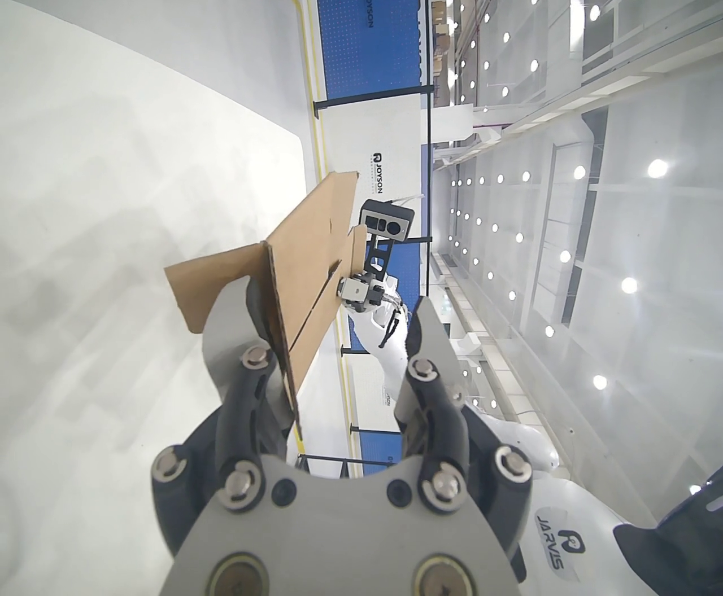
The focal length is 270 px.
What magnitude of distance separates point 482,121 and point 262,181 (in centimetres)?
536.0

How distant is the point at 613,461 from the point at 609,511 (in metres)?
4.662

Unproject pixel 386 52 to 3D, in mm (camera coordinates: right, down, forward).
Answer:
(379, -2330, 2401)

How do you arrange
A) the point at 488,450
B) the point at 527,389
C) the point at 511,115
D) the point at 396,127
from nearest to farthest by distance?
1. the point at 488,450
2. the point at 396,127
3. the point at 511,115
4. the point at 527,389

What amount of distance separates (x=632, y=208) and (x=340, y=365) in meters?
4.061

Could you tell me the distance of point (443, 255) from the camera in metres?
7.026

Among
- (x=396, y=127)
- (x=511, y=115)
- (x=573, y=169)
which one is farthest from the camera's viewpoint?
(x=511, y=115)

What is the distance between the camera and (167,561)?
0.251 meters

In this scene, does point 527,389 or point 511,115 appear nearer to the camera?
point 511,115

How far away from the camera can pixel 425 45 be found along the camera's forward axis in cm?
232.3

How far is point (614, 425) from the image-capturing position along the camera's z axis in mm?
3318

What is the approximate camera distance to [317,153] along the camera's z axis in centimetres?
276.2

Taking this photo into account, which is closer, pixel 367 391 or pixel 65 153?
pixel 65 153

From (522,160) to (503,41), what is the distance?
203.2 cm

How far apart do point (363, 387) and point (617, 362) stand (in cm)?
336.3

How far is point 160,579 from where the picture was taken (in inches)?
9.41

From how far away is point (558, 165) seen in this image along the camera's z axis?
4042 mm

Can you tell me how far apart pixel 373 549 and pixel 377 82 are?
3.287 meters

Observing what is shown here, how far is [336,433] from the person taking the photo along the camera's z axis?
10.541 feet

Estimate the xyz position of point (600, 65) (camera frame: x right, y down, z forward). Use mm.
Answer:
(2935, -2726, 2727)

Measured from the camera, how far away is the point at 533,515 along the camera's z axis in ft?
1.215

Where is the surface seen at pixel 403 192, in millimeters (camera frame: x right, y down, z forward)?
(596, -1128, 2756)
